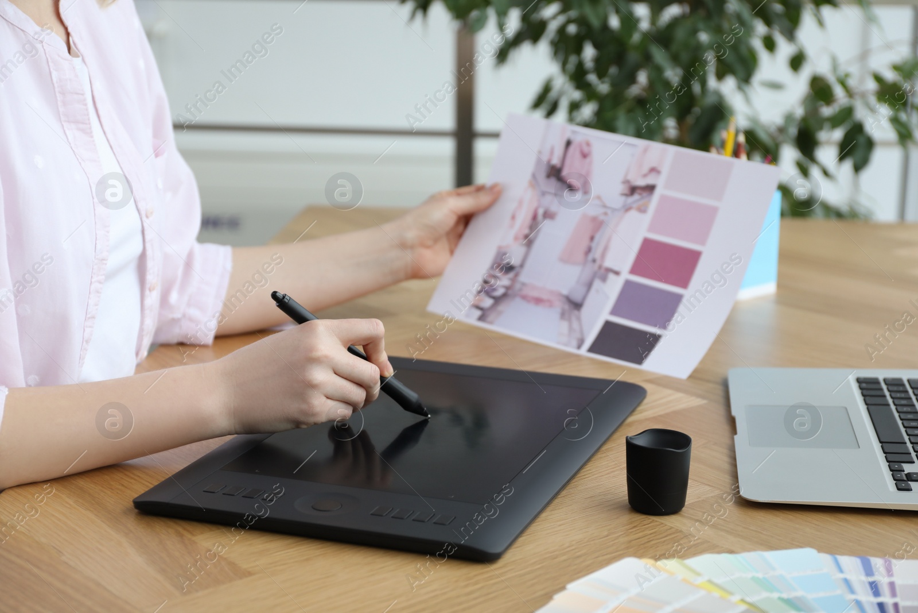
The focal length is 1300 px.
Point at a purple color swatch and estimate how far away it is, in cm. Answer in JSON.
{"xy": [646, 304], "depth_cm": 106.2}
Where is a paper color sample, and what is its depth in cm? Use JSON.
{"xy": [607, 245], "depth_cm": 109.8}
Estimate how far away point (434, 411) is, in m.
0.920
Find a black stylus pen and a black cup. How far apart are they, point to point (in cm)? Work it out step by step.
Black stylus pen: at (385, 383), depth ≈ 90.7 cm
Black cup: at (657, 470), depth ≈ 79.5 cm
Gap across the image ≈ 17.9 cm
Depth gap = 90.7 - 79.5 = 11.2 cm
Distance = √(gap across the image² + depth gap²) = √(17.9² + 11.2²) = 21.1 cm
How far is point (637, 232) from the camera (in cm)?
108.5
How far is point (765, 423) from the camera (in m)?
0.902
